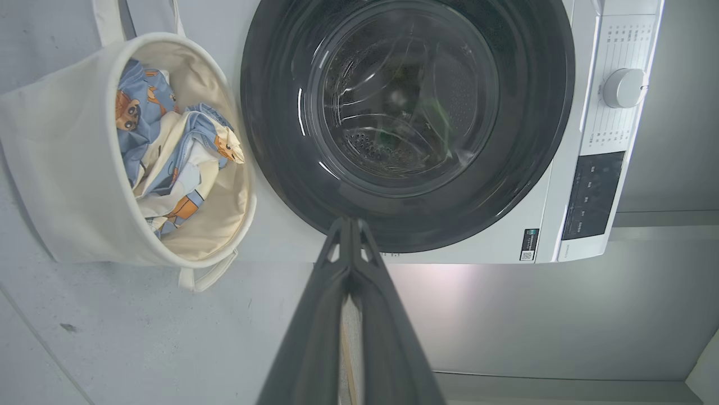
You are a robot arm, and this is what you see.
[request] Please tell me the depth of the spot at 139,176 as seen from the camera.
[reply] about 30 cm
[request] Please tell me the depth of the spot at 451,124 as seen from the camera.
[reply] about 44 cm
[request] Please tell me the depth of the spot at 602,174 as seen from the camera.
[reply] about 47 cm
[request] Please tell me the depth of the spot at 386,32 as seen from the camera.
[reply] about 43 cm
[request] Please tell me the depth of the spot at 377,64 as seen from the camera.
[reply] about 46 cm
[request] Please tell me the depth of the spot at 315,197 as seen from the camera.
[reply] about 49 cm
